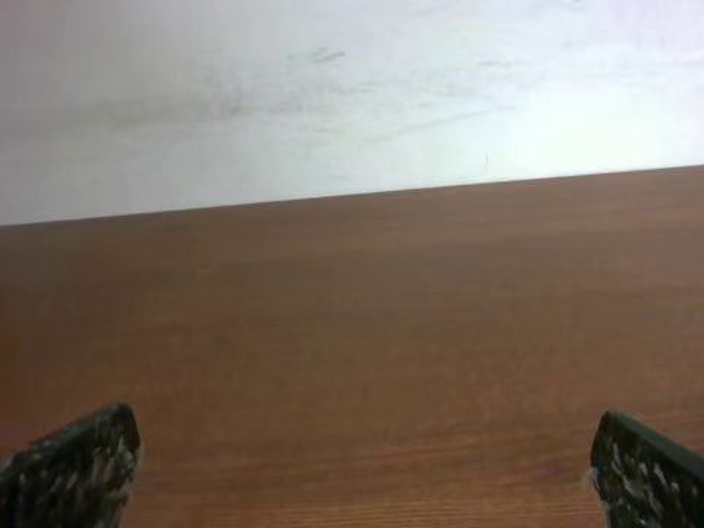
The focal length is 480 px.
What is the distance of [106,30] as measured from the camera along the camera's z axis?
0.524 meters

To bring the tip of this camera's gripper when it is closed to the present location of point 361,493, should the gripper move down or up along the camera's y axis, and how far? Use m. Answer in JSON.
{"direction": "down", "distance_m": 0.094}

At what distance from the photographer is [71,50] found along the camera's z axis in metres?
0.536

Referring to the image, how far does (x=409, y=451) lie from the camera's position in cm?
28.4

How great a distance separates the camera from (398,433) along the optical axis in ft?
0.968

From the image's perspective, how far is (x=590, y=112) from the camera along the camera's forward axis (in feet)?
1.815

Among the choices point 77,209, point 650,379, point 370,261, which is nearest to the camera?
point 650,379

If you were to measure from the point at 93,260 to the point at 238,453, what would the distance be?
34.8 cm

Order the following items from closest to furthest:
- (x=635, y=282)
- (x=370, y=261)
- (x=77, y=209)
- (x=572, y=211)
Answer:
1. (x=635, y=282)
2. (x=370, y=261)
3. (x=572, y=211)
4. (x=77, y=209)

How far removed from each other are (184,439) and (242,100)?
39.3 centimetres

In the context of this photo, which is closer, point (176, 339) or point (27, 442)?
point (27, 442)

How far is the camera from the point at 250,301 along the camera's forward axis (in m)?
0.438

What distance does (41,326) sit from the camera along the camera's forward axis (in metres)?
0.442

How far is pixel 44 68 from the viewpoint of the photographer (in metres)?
0.547

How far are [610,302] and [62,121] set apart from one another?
62.2cm

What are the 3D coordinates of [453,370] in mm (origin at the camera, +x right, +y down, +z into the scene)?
(73, 75, 334)

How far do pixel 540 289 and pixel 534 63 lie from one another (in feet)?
0.927

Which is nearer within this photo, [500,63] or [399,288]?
[399,288]

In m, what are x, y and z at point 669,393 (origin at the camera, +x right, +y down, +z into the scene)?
(0.204, 0.083, 0.293)

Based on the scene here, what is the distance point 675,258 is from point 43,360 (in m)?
0.554

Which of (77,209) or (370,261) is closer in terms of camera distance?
(370,261)

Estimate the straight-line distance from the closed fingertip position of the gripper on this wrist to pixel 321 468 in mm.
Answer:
206

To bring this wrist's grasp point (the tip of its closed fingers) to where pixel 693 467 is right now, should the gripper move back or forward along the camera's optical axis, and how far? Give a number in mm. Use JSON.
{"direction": "back", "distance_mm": 27}

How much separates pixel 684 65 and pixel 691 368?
0.397 m

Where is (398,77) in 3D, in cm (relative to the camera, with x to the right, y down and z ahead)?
(5.4, -21.4, 54.1)

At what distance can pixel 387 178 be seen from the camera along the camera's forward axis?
0.606 metres

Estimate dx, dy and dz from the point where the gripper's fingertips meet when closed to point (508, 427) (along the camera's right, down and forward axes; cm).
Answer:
(9.3, 6.7, 19.3)
